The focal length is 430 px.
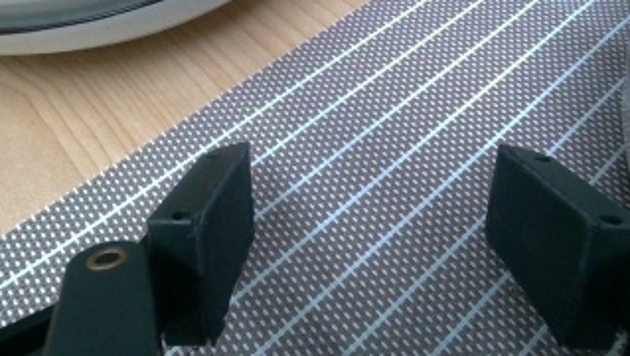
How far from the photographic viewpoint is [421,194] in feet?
0.364

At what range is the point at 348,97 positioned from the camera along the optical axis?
12.6cm

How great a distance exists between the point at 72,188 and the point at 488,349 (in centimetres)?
11.0

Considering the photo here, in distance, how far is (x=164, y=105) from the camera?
127 mm

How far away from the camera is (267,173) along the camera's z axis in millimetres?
115

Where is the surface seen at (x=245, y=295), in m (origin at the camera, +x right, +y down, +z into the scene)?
(-0.016, 0.027, 0.101)

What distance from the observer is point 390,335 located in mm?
96

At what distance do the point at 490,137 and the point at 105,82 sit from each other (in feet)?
0.378

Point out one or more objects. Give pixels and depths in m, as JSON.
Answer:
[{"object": "striped placemat", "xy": [425, 119], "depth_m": 0.121}]

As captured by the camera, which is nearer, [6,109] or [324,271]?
[324,271]

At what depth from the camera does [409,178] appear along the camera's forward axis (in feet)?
0.370

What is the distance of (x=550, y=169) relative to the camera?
0.078m

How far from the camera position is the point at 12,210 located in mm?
113

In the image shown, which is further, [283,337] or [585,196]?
[283,337]

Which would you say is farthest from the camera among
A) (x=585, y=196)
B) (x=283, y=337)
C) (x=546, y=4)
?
(x=546, y=4)

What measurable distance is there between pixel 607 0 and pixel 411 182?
10.2 cm

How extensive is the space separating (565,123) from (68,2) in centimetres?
13.1

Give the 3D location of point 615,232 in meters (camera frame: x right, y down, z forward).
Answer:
(0.044, 0.008, 0.061)
